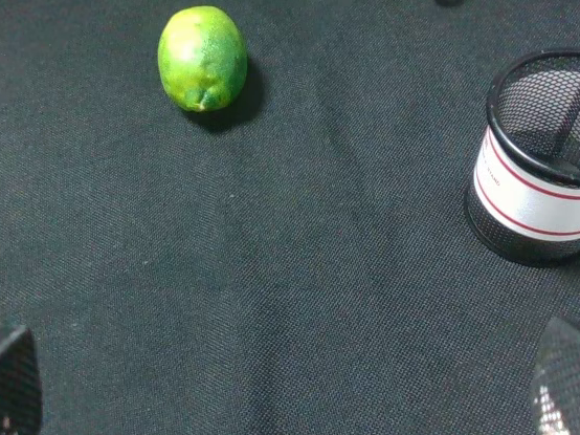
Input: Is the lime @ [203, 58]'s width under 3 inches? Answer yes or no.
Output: Yes.
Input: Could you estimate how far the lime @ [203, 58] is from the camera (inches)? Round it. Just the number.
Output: 17
